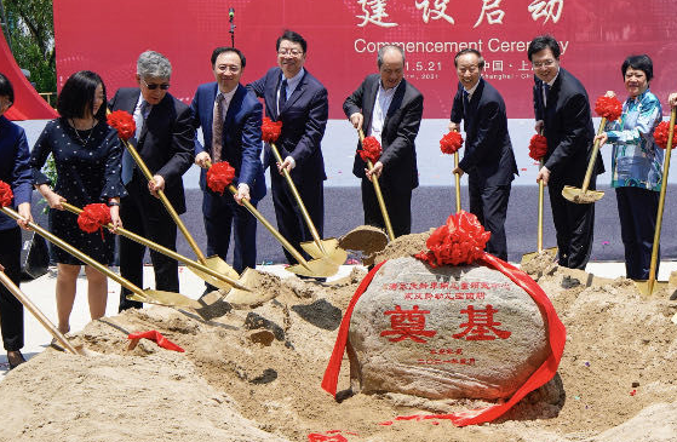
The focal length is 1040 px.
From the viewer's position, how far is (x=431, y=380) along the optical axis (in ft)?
12.6

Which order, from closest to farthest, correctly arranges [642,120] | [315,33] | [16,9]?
[642,120], [315,33], [16,9]

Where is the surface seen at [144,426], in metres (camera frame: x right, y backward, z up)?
(-0.58, -3.20, -0.62)

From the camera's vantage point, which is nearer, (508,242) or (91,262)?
(91,262)

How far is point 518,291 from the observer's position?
3778 millimetres

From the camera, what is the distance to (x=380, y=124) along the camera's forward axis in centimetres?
543

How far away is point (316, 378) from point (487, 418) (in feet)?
2.77

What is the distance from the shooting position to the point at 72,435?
313 centimetres

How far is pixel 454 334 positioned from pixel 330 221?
330 cm

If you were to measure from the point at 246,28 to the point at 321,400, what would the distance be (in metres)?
7.99

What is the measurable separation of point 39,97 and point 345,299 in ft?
25.4

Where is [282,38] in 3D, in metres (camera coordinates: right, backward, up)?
(-0.28, -5.44, 0.95)

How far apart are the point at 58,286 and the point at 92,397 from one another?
4.64 feet

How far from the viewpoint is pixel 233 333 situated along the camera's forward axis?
167 inches

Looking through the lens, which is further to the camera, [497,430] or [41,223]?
[41,223]

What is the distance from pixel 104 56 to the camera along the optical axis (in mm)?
11495

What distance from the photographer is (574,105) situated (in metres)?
5.14

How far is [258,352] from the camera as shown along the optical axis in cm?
423

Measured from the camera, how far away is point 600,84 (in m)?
11.3

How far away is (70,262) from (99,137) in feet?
1.85

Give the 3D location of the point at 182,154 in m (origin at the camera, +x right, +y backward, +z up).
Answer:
(-0.71, -4.85, 0.31)

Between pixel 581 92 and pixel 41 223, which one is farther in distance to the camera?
pixel 41 223

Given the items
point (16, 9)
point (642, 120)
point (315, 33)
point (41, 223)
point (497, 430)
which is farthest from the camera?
point (16, 9)
